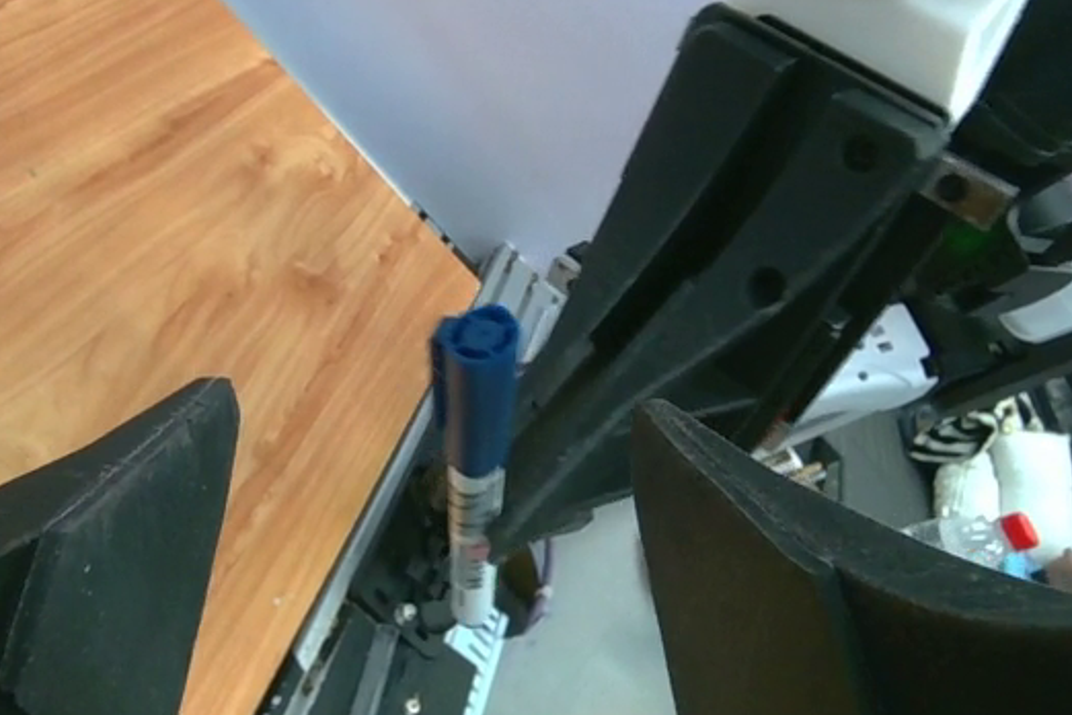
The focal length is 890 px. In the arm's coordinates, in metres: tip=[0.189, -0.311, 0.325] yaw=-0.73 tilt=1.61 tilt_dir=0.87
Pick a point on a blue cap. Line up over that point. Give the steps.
Blue cap: at (473, 346)
Going straight down, the gripper lands at: (428, 405)
Error right in the picture ≈ -0.005 m, ignoring height (the point only appears right of the landing spot because of the viewpoint)
Error up in the picture ≈ 0.000 m
Picture right, in the arm's axes = (cos(yaw), sin(yaw)) = (cos(-0.73), sin(-0.73)) = (0.745, -0.667)
Picture up, in the arm's axes = (-sin(yaw), cos(yaw)) = (0.667, 0.745)
Move = error right · picture right + error up · picture up = -0.005 · (0.745, -0.667) + 0.000 · (0.667, 0.745) = (-0.004, 0.003) m
Target = tip + move = (0.189, -0.311) + (-0.004, 0.003) = (0.185, -0.308) m
Length of the move = √((-0.004)² + 0.003²) = 0.005 m
Lined up before moving (within 0.02 m)? 0.005 < 0.02, so yes
